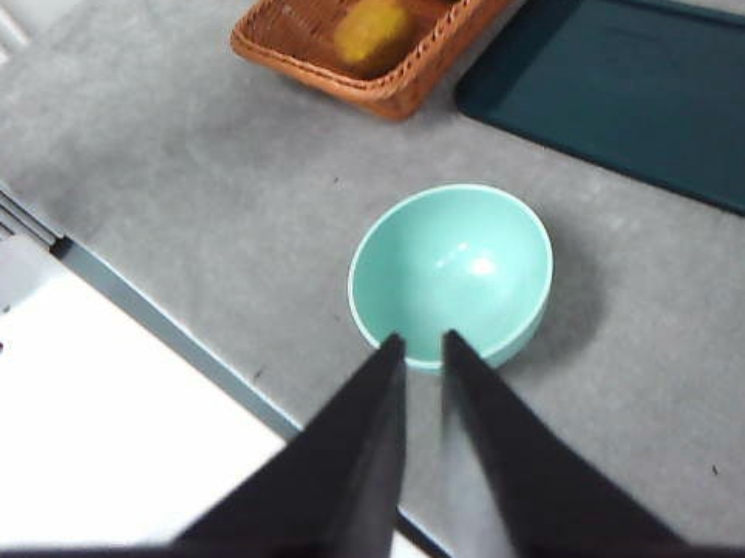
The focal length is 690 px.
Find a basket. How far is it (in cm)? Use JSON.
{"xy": [282, 34], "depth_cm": 62.4}
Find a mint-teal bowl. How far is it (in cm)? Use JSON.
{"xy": [458, 258], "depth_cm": 45.2}
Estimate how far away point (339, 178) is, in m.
0.543
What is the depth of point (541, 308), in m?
0.375
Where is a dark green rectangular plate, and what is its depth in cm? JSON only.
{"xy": [733, 112], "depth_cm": 47.4}
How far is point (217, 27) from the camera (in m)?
0.718
